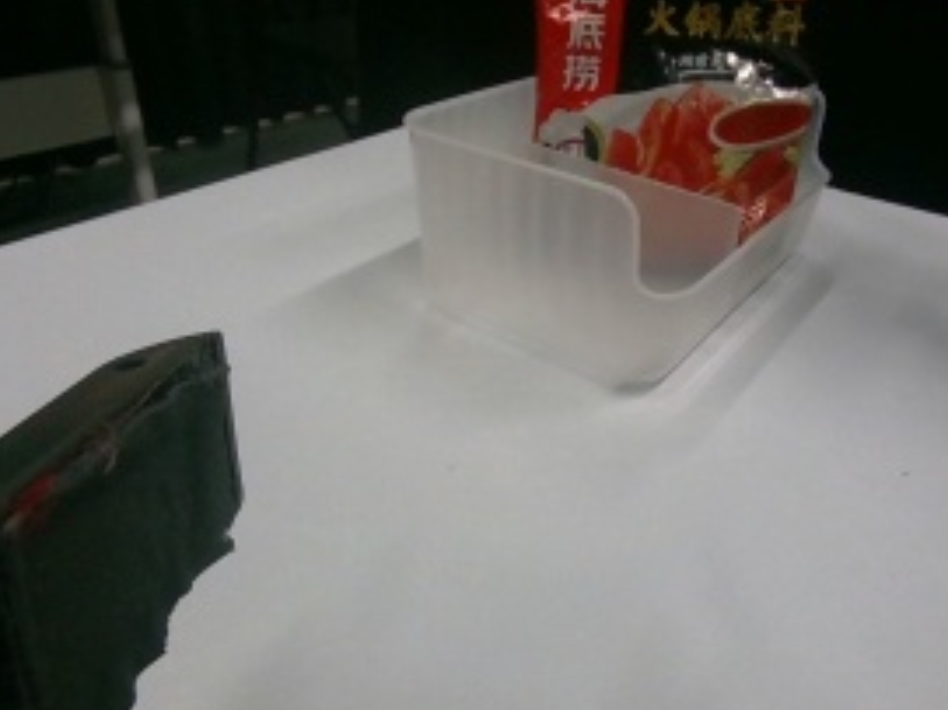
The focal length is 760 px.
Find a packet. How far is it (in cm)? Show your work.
Pixel: (676, 92)
Endpoints: (536, 80), (813, 80)
Size in the image = 813 - 536 = 277 px
Physical size: about 13.8 cm
Depth = focal length * physical size / size in the image = 760 * 13.8 / 277 = 37.9 cm
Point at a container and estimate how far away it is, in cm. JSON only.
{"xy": [582, 260], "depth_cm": 30.1}
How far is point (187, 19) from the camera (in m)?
2.273
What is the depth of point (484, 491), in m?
0.273
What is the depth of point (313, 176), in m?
0.518
